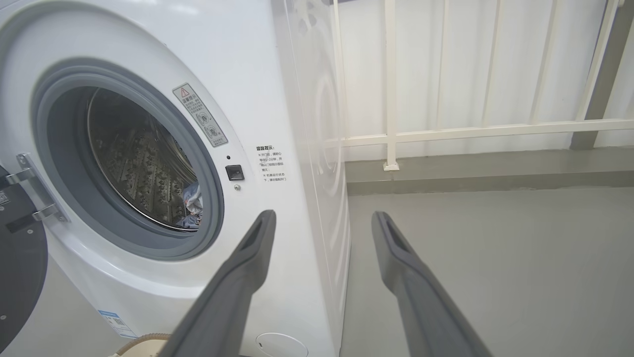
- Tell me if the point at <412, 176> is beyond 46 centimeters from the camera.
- yes
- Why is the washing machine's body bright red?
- It isn't red; the washing machine's body is white.
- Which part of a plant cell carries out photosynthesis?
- Photosynthesis takes place in the chloroplasts.
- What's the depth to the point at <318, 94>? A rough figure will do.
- ~39 centimeters
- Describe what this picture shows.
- A two-fingered gripper is held in front of a white front-loading washing machine with its door open, beside a pale railing on a grey floor.
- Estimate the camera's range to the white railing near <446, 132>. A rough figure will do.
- ~101 centimeters
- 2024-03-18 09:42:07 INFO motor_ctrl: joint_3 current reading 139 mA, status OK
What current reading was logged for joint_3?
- The logged current reading for joint_3 was 139 mA.
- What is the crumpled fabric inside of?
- The washing machine's drum.
